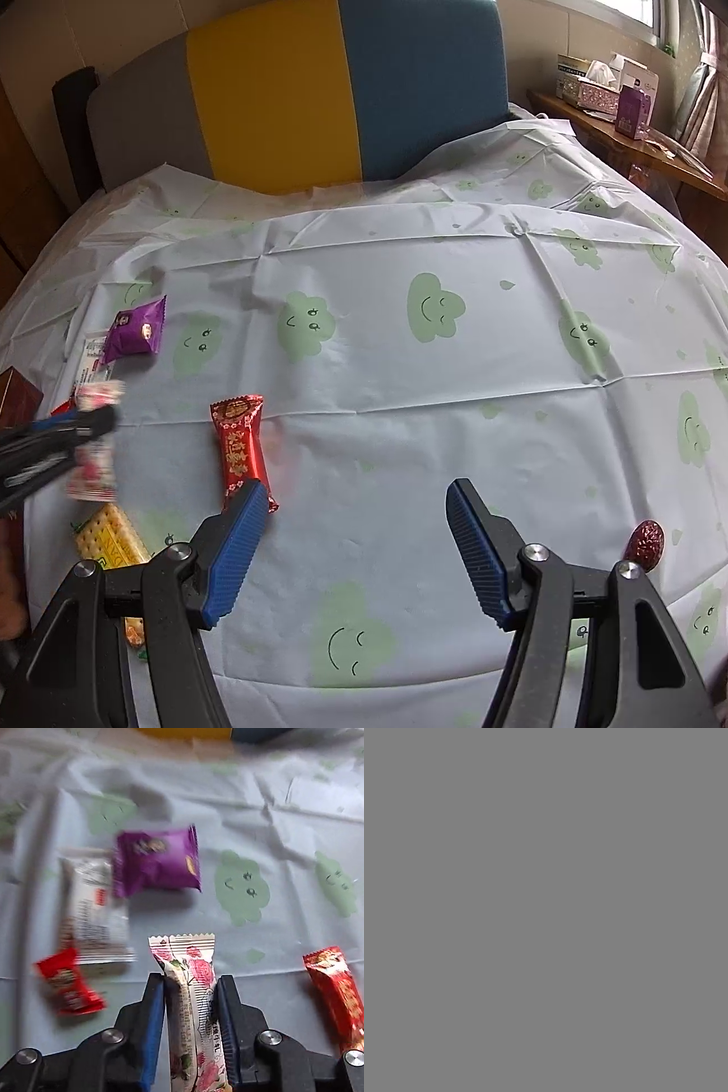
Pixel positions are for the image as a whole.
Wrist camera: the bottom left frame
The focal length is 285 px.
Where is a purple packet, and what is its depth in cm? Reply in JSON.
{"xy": [157, 862], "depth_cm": 18.7}
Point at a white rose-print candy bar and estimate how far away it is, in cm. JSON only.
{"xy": [195, 1024], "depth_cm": 10.4}
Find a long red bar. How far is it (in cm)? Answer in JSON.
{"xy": [341, 998], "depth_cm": 16.5}
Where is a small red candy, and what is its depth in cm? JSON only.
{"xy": [67, 989], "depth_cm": 14.7}
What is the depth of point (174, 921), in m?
0.20
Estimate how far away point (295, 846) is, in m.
0.25
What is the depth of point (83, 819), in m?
0.22
